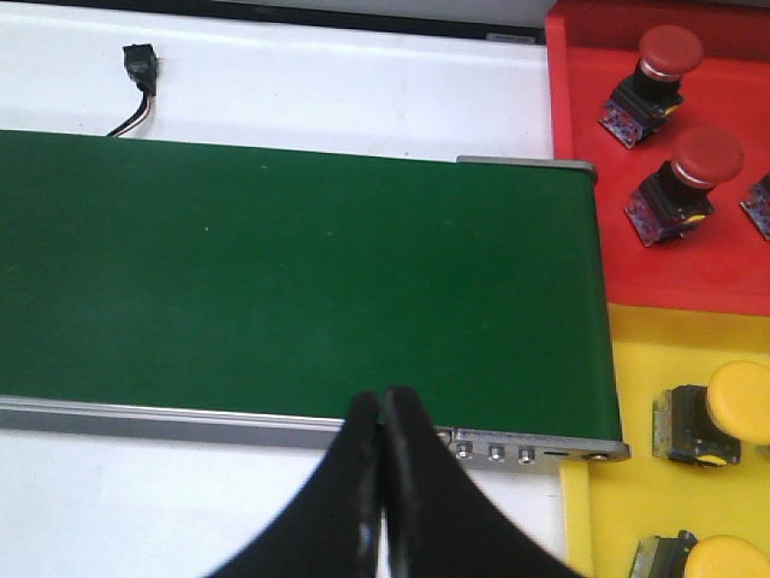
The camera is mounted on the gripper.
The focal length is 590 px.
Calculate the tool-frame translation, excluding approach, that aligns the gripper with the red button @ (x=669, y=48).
right: 17.0cm and up: 7.2cm

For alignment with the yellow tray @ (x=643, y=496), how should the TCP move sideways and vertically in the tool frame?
right: 13.6cm and down: 15.1cm

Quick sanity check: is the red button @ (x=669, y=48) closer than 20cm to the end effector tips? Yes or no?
no

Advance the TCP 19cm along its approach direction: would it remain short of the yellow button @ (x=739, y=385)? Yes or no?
no

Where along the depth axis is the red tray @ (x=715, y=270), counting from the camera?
38.0cm

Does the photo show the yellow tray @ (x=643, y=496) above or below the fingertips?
below

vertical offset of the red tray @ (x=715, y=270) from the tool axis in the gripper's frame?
down: 5.9cm

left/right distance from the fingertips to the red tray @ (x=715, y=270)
right: 20.7cm

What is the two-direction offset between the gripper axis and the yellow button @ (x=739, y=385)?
right: 15.7cm and down: 7.0cm

